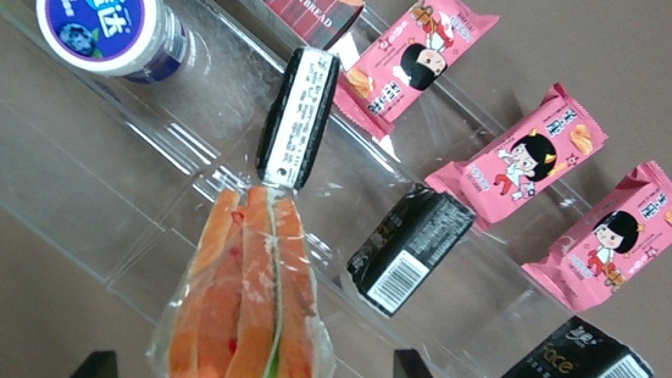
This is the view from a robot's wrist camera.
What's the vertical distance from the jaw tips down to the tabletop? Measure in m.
0.238 m
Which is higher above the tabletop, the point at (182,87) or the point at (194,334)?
the point at (194,334)
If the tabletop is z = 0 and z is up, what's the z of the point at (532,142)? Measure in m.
0.067 m
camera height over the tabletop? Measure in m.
0.387 m
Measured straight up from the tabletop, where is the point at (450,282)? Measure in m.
0.000 m
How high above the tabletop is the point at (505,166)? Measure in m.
0.066 m
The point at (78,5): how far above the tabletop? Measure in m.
0.168 m
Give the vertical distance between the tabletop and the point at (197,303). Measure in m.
0.222 m
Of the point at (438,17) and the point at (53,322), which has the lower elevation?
the point at (53,322)
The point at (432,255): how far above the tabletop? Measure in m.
0.140 m
